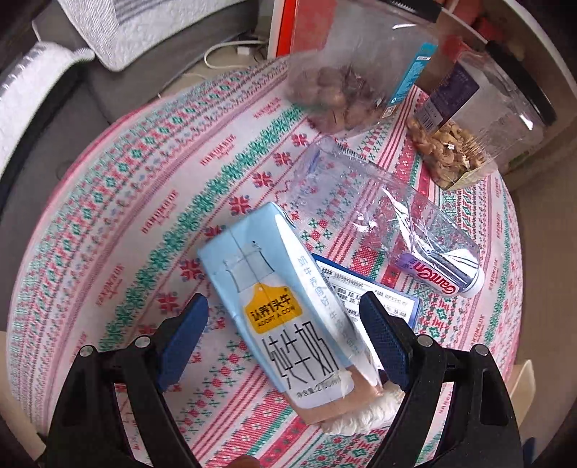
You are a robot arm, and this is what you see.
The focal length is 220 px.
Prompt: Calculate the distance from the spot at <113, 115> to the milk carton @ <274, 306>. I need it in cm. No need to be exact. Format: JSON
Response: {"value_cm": 58}

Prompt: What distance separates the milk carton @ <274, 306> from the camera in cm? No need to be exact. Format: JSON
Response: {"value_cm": 10}

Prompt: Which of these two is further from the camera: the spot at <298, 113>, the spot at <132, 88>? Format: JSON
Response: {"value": "spot at <132, 88>"}

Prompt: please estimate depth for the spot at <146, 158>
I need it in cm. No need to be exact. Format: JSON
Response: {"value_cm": 16}

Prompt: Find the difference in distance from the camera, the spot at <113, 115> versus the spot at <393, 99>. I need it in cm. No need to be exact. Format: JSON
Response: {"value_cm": 20}

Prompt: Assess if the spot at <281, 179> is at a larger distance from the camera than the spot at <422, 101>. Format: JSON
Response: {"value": false}

